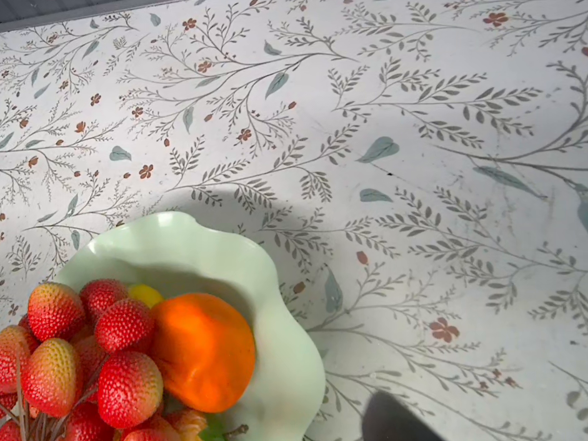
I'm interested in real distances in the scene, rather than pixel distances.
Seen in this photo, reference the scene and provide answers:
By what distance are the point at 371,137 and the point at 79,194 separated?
297 millimetres

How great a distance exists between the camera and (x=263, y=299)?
0.953ft

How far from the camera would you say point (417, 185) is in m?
0.363

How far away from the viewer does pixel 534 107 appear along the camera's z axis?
0.372m

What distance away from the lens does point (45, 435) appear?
224mm

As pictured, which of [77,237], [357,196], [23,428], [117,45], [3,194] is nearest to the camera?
[23,428]

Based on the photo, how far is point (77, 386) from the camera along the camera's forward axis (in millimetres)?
226

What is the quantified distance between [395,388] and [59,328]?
0.715 feet

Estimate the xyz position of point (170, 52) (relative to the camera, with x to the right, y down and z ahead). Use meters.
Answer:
(-0.146, -0.189, 0.474)

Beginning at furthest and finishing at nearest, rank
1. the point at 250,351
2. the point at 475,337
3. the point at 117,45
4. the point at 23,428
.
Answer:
the point at 117,45 > the point at 475,337 > the point at 250,351 > the point at 23,428

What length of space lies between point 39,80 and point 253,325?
456 mm

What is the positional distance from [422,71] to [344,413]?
263mm

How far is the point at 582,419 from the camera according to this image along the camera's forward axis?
30.0cm

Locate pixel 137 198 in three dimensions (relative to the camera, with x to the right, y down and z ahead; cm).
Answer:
(-15.8, -1.9, 40.5)

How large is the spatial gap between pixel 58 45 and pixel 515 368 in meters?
0.598

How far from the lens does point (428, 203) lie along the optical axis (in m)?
0.357

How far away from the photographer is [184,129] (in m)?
0.427

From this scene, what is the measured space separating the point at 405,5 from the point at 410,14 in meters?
0.012

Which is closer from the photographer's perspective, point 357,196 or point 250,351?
point 250,351

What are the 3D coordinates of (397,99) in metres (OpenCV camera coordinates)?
(0.081, -0.097, 0.395)

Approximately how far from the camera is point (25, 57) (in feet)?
1.761

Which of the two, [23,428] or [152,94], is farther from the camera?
[152,94]
